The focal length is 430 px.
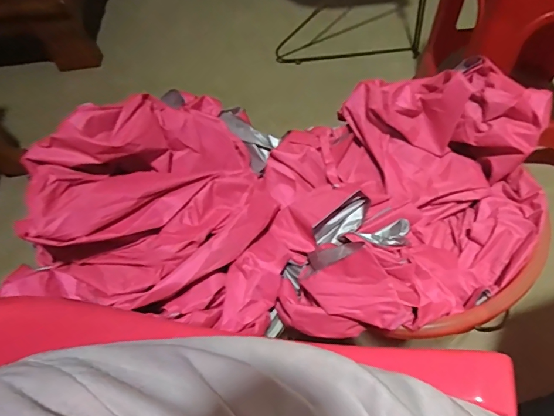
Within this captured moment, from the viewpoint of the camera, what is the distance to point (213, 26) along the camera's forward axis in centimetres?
153.7

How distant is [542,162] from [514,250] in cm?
53.3

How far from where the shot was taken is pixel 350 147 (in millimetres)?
648

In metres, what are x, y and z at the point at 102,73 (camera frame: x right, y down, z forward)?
(-0.518, -0.404, 1.374)

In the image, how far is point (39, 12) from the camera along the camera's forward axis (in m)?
1.178

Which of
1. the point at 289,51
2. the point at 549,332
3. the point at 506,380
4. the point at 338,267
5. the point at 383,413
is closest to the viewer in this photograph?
the point at 383,413

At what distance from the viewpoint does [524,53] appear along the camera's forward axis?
1.062 m

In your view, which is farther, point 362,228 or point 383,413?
point 362,228

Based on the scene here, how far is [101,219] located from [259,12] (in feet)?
4.007

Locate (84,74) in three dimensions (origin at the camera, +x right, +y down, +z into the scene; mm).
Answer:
(-575, -402, 1385)

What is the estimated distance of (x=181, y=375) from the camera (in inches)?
8.15

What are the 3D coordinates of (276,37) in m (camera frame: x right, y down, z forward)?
(0.005, -0.586, 1.514)

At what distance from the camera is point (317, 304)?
506 millimetres

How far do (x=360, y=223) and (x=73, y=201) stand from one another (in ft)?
1.163

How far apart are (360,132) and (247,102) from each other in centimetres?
79.0

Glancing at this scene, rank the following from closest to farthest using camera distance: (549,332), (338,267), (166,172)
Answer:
(338,267) → (166,172) → (549,332)

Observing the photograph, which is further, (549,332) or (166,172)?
(549,332)

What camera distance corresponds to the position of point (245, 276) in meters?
0.539

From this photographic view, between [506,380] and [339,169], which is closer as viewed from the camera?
[506,380]

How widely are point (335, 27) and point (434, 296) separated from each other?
104.3 centimetres

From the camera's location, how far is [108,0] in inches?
56.13

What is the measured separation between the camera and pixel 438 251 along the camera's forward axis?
60.1 centimetres
